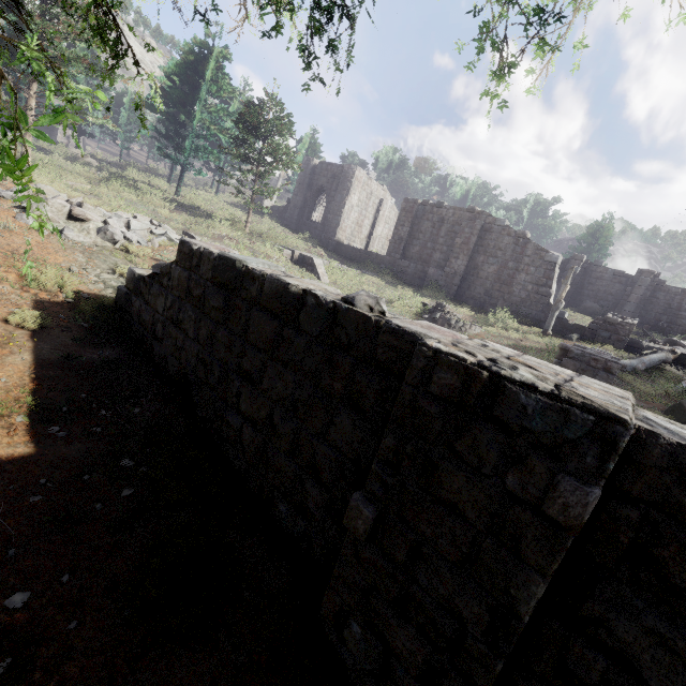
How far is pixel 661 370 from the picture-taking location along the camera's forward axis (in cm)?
1504

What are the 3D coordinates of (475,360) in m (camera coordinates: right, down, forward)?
(0.88, 0.12, 2.29)

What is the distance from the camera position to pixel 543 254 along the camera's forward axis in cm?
1983

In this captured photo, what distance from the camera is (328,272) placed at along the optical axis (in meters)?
17.9

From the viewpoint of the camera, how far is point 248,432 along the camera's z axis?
172 inches

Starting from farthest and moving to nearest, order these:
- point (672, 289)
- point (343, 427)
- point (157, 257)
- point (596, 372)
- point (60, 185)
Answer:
point (672, 289), point (60, 185), point (157, 257), point (596, 372), point (343, 427)

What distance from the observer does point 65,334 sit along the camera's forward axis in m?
5.89

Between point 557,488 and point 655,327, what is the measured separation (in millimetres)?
29961

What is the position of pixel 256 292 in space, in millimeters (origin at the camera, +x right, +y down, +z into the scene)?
(-1080, -637, 4293)

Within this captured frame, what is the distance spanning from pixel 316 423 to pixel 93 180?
73.9ft

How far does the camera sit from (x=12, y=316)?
18.3ft

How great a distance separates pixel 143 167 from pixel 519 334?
51.1 metres

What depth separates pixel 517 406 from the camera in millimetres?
2098

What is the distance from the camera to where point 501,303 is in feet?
69.7

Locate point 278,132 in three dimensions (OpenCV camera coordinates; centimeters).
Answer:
(-364, -1183, 1927)

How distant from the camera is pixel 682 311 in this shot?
902 inches

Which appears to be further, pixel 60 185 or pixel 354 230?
pixel 354 230

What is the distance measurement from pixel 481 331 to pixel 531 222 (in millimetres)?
51834

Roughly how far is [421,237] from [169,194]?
62.9ft

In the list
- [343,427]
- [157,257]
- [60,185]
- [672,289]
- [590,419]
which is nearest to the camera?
[590,419]

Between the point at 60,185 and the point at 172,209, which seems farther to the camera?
the point at 172,209

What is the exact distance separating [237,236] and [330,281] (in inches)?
208

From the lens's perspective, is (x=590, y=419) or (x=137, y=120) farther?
(x=137, y=120)
